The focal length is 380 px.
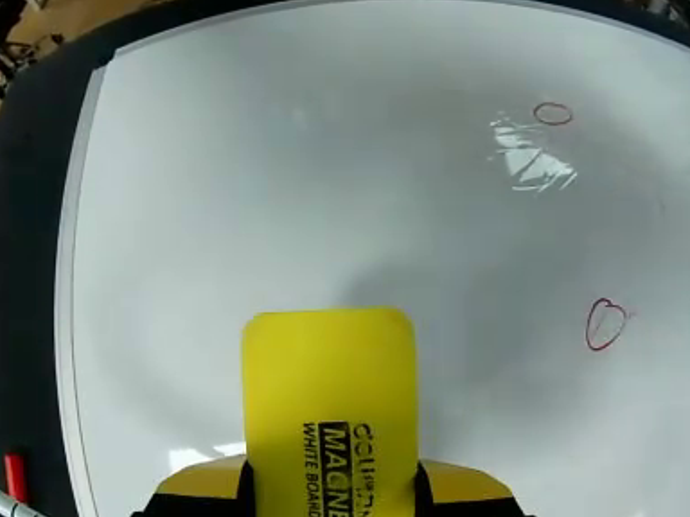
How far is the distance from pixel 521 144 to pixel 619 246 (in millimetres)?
97

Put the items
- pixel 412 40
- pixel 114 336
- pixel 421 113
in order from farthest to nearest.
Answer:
1. pixel 412 40
2. pixel 421 113
3. pixel 114 336

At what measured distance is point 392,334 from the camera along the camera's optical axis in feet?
0.32

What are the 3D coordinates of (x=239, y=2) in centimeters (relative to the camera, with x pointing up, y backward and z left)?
(25.0, -29.4, 9.7)

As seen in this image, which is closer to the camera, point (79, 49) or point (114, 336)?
point (114, 336)

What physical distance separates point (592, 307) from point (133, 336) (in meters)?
0.28

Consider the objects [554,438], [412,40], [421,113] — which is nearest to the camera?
[554,438]

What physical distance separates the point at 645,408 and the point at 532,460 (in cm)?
9.5

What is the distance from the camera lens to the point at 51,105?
268 millimetres

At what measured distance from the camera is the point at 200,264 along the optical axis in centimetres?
20.8

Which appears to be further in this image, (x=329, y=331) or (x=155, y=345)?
(x=155, y=345)

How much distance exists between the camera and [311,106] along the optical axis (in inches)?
9.51

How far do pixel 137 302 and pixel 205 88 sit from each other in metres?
0.16

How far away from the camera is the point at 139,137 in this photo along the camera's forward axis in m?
0.24

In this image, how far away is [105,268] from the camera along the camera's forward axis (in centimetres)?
20.9

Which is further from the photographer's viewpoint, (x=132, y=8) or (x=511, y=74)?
(x=132, y=8)

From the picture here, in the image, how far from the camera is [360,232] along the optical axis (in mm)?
212

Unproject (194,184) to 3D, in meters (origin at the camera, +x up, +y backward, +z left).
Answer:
(0.049, -0.225, 0.094)

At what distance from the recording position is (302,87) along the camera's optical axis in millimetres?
248

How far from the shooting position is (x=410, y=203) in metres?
0.22

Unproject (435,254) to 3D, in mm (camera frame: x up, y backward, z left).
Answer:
(3, -208, -51)

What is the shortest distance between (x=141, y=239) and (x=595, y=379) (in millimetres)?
293
